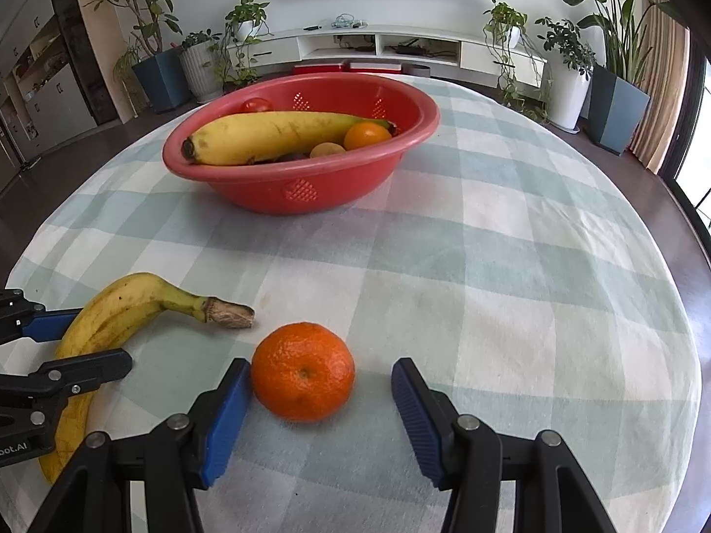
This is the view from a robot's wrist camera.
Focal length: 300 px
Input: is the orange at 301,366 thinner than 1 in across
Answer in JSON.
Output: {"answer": false}
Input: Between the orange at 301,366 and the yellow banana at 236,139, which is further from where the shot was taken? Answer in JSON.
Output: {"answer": "yellow banana"}
